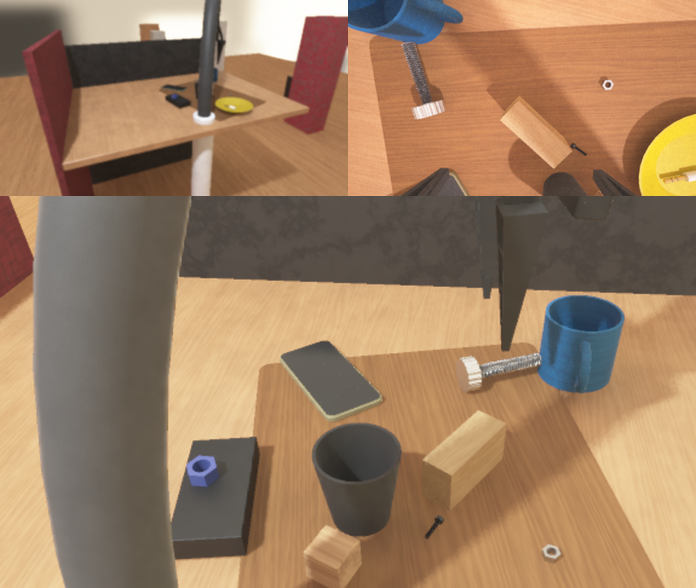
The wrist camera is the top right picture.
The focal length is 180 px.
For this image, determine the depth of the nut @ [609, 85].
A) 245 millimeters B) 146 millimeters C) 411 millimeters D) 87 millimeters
A)
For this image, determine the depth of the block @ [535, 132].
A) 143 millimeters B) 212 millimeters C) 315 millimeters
B)
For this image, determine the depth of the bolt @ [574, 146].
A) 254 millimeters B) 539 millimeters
A)
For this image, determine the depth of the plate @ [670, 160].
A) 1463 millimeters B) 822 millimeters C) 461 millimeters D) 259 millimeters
D)
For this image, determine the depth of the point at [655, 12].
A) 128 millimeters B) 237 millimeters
B)
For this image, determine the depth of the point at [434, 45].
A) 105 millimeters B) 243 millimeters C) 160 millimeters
B)
